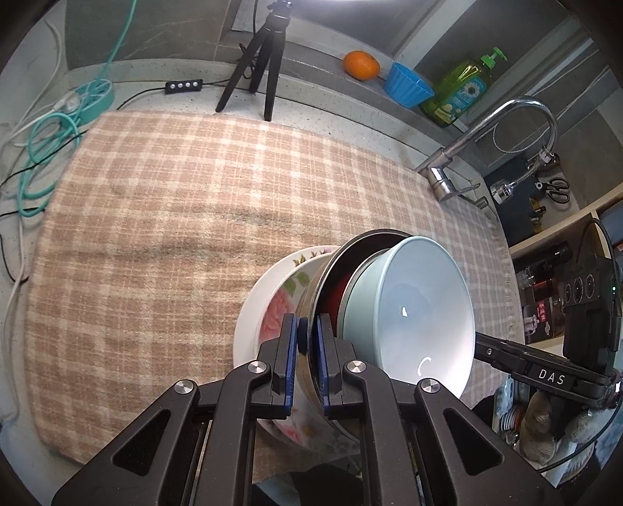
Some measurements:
Out of the point at column 407, row 384 and the point at column 469, row 357, which is closer in? The point at column 407, row 384.
Looking at this photo, what's the depth of the point at column 389, row 344? 130mm.
Would you say the point at column 396, row 331 is behind the point at column 339, row 171, depth-wise, from the camera's view? No.
depth of the point at column 185, row 72 296mm.
